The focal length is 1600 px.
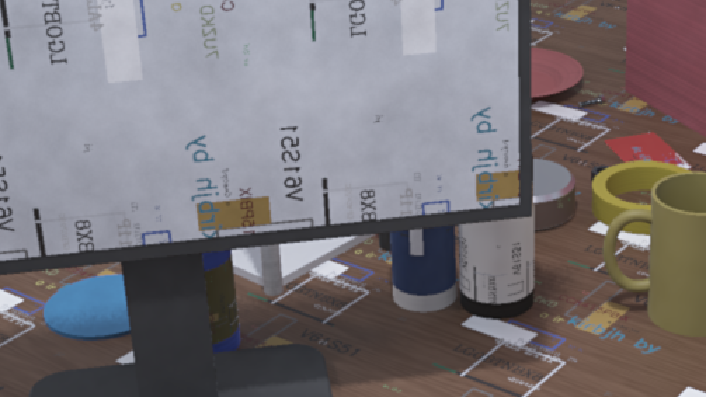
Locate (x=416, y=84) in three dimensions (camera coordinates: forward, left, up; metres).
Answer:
(1.057, -0.042, 0.075)

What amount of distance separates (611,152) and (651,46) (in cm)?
13.6

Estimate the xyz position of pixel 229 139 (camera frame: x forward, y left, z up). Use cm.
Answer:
(105.8, 8.1, 3.9)

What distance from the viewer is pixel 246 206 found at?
1082 mm

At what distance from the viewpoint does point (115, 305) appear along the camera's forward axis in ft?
4.319

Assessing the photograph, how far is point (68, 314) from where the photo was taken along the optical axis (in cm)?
130.7

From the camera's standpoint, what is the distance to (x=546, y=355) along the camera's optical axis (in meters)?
1.218

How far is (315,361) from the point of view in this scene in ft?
3.977

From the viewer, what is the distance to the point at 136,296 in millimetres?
1113

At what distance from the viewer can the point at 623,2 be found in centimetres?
189.6

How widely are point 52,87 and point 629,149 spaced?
0.682m

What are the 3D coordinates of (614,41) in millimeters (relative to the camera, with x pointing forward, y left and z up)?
(1785, -293, 177)

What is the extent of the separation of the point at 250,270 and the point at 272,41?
35.7 cm

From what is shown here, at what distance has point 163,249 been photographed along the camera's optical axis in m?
1.088

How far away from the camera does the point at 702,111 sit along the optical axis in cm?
154.3
